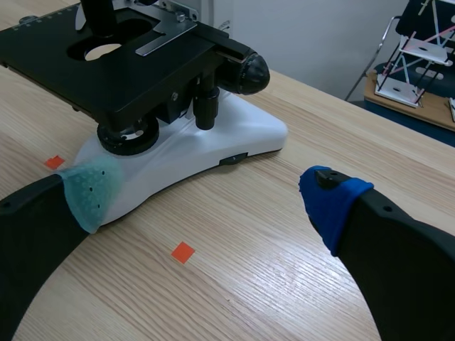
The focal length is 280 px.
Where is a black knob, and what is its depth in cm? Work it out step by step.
Position in the image: (249, 77)
Opposite edges: (217, 82), (269, 69)
Size in pixels = √((269 - 217)² + (82 - 69)²) = 54 px
True size ≈ 5.9 cm
Depth = focal length × true size / size in pixels = 280 × 5.9 / 54 = 30.6 cm
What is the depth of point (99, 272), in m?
0.291
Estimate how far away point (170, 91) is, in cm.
21.1
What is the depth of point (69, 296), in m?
0.274
